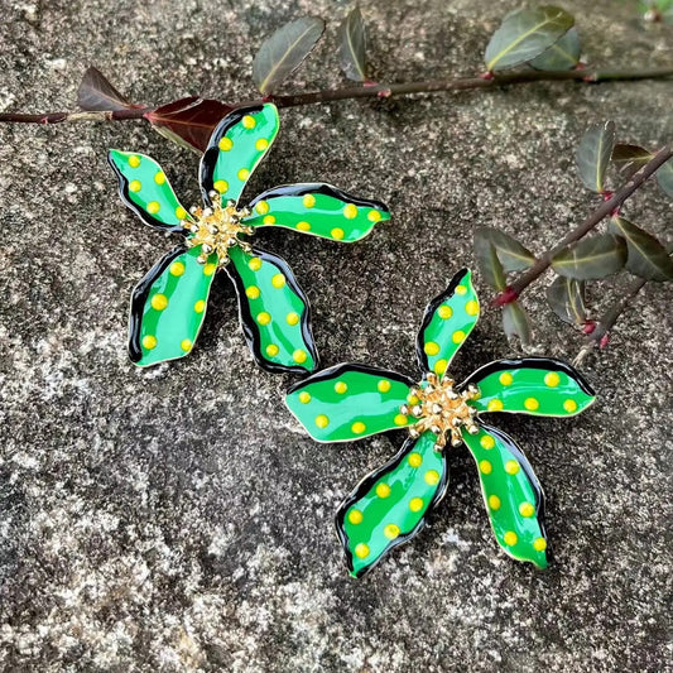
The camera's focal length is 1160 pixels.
Question: What does the gold stamen cluster at column 442, row 410 measure across?
Answer: 14 mm

Question: Out of the dark green leaf at column 525, row 35 and the green enamel petal at column 392, row 503, which is closer in?
a. the dark green leaf
b. the green enamel petal
Answer: b

Question: What is the true 3D distance from the green enamel petal at column 392, row 503 to the flower-shaped earring at column 434, row 432?
a. 60 mm
b. 30 mm
c. 15 mm
Answer: c

